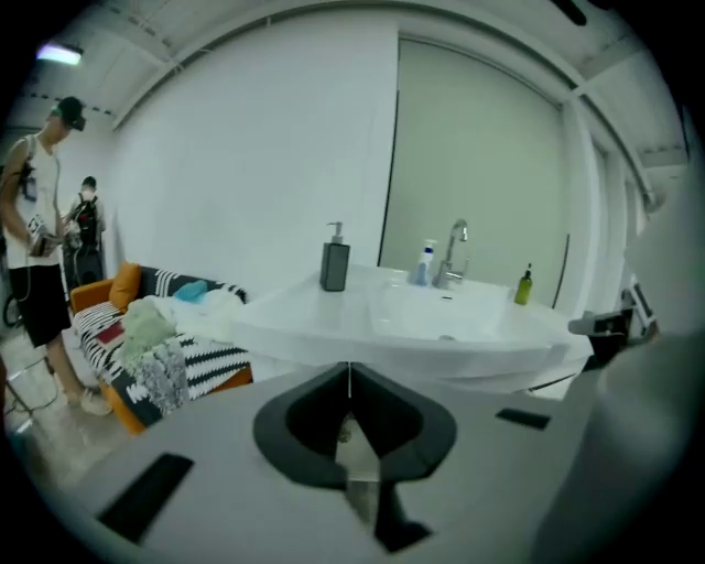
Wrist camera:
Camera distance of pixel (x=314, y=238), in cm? Pixel (x=314, y=238) has a depth from the camera of 67.5cm.
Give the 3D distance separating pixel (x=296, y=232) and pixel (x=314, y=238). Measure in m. Measured point to point, pixel (x=296, y=232) and pixel (x=314, y=238) are 0.084m apart.
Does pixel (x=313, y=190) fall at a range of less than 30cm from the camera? no
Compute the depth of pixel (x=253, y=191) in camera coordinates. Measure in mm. From where the picture was taken, pixel (x=253, y=191) is about 652mm away.
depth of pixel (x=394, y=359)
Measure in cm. The range from the camera to pixel (x=394, y=359) is 19.4cm.
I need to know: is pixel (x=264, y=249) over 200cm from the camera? no
